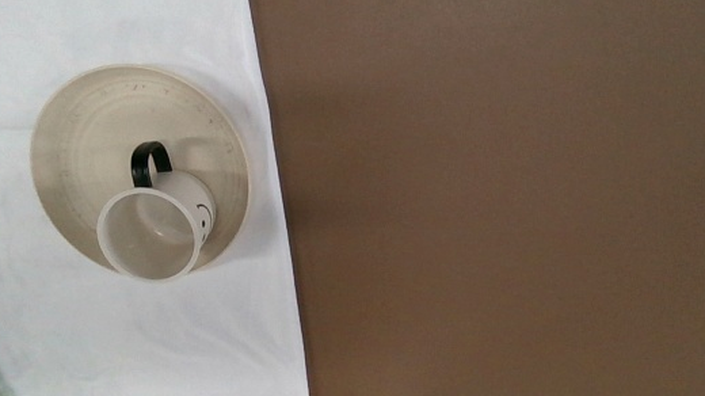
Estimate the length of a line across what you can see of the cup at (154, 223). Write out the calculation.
True size ≈ 11.5 cm
Edge pixels: (127, 274), (183, 172)
Size in the image = √((183 − 127)² + (274 − 172)²) = 116 px
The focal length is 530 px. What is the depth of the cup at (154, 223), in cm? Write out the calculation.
Distance = focal length × true size ÷ size in the image = 530 × 11.5 ÷ 116 = 52.5 cm
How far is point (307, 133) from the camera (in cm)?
54.3
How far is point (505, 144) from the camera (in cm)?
53.9
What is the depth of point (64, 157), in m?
0.547
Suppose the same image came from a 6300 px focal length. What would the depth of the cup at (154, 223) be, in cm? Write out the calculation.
Distance = focal length × true size ÷ size in the image = 6300 × 11.5 ÷ 116 = 624.6 cm
